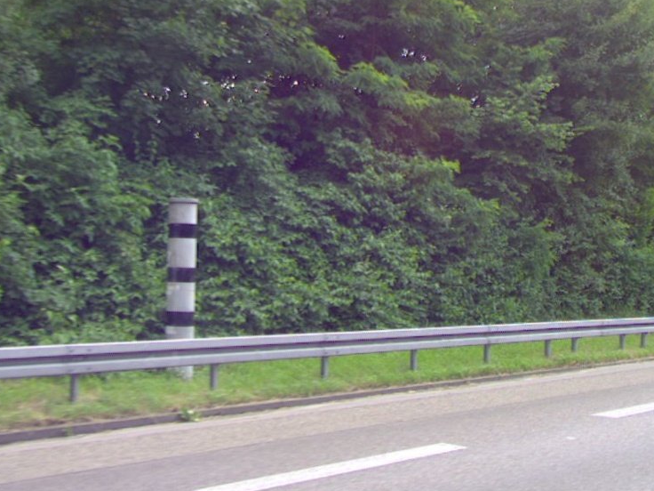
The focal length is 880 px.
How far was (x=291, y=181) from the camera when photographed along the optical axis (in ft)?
53.3

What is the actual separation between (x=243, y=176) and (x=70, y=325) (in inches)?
206

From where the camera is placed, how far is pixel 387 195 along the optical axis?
56.9 feet

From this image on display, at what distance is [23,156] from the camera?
11997mm

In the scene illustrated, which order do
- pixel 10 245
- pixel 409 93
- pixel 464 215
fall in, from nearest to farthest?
pixel 10 245
pixel 409 93
pixel 464 215

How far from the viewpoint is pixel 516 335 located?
15.5 metres

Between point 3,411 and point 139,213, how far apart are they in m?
6.05

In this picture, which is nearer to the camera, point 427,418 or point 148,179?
point 427,418

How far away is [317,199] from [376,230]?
1662mm

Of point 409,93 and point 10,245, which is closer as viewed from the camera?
point 10,245

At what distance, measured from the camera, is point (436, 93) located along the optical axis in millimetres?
20339

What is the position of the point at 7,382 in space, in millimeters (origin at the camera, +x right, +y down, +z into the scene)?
(-3865, 1603, 10261)

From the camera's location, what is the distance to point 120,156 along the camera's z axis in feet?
49.0

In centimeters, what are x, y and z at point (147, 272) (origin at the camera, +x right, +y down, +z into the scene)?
(-274, 39, 1322)

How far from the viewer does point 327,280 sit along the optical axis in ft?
52.5

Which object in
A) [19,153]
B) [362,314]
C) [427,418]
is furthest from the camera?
[362,314]

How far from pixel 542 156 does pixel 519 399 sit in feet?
34.9

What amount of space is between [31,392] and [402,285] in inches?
379

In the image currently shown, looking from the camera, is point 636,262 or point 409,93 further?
point 636,262

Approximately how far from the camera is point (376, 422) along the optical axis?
9544mm

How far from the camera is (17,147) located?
12063 mm

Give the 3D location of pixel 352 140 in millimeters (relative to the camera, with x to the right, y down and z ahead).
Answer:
(437, -1923, 17176)

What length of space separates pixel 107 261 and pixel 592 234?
552 inches
